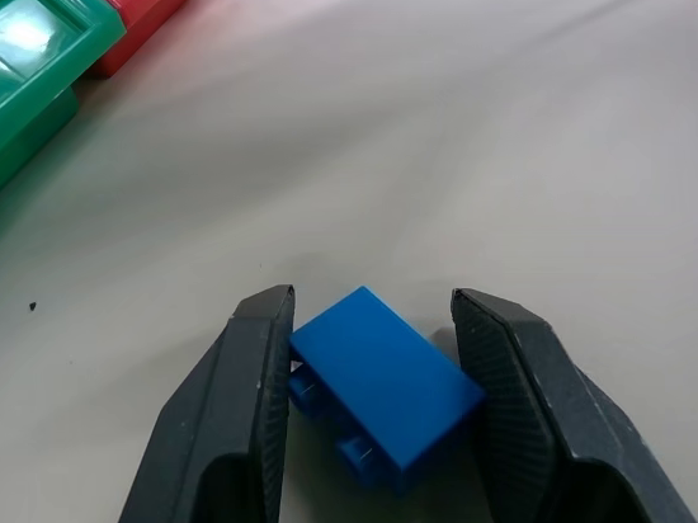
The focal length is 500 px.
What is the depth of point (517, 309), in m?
0.090
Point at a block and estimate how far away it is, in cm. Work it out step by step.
Pixel: (386, 381)
Edges: (302, 327), (435, 446)
Apparent size = sqrt((435 - 302)^2 + (446 - 327)^2) = 178 px
Real size ≈ 3.3 cm
Distance from the camera = focal length * real size / apparent size = 500 * 3.3 / 178 = 9.3 cm
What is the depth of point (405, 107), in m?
0.169
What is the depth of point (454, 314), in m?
0.108
